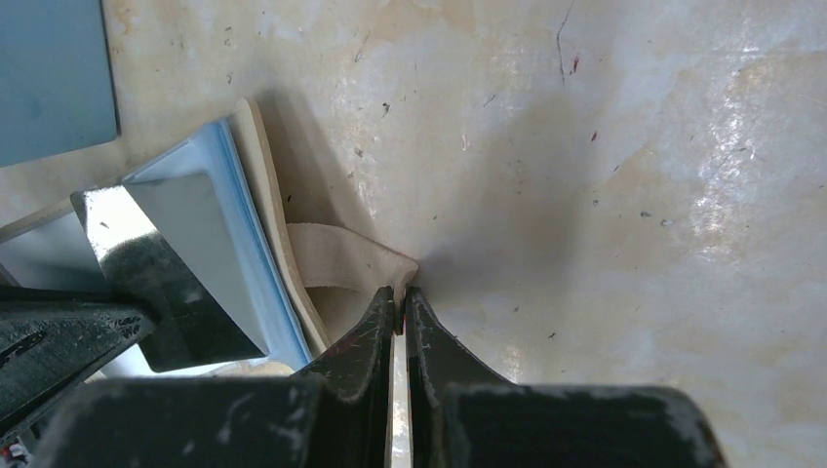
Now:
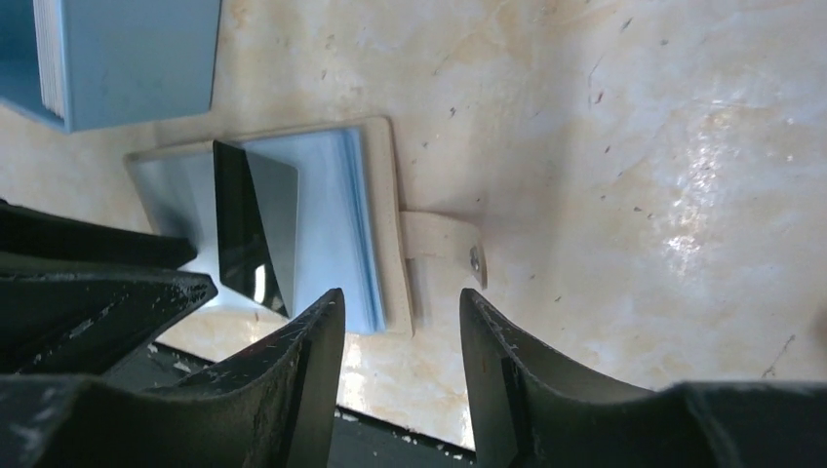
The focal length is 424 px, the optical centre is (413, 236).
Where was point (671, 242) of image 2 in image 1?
[698, 255]
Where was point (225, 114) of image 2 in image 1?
[134, 139]
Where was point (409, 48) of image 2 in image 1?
[320, 30]
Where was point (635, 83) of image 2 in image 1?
[623, 37]
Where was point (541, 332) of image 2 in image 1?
[536, 377]
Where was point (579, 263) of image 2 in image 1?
[574, 290]
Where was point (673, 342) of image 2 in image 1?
[712, 386]
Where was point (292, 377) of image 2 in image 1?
on the gripper
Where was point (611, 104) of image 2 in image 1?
[593, 72]
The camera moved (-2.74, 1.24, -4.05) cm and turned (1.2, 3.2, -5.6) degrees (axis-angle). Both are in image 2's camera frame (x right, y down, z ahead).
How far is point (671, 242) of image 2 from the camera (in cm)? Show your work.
Match in image 1: (698, 255)
Lens distortion: small
With the camera's turn undone = (698, 255) rotated by (-1.2, -3.2, 5.6) degrees = (662, 289)
Shift in y = 289 - 242 = 47 px
Pixels from centre = 289 - 236 = 53 px
Depth = (focal length * move down - pixels from centre * move ahead) / shift = (424 * 1.24 - 53 * (-4.05)) / 47 = (525.76 - (-214.65)) / 47 = 740.41 / 47 = 15.8 cm
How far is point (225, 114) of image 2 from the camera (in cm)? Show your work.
Match in image 1: (134, 139)
Lens distortion: small
With the camera's turn undone = (134, 139) rotated by (-1.2, -3.2, 5.6) degrees = (111, 116)
Shift in x = 111 - 225 = -114 px
Pixels from centre = 111 - 413 = -302 px
Depth = (focal length * move right - pixels from centre * move ahead) / shift = (424 * (-2.74) - (-302) * (-4.05)) / (-114) = (-1161.76 - 1223.1) / (-114) = -2384.86 / (-114) = 20.9 cm
